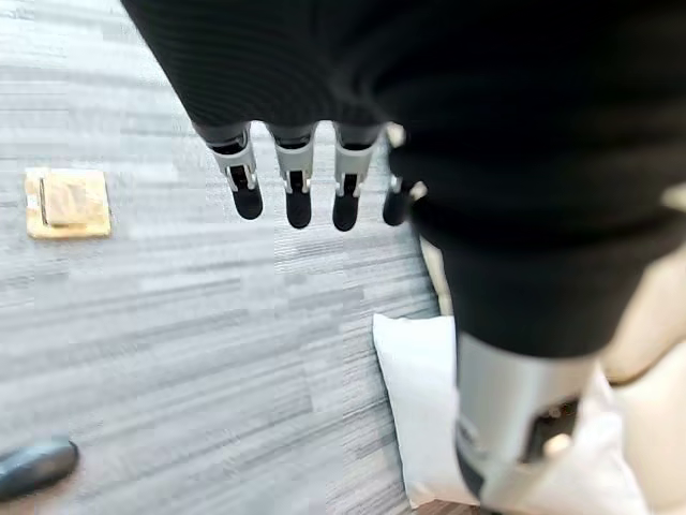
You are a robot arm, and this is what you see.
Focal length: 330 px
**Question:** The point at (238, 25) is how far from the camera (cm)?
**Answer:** 6.2

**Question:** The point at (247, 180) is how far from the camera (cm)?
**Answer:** 16.0

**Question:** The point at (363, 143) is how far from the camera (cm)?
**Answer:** 12.3

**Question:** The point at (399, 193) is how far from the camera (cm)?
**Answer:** 15.4

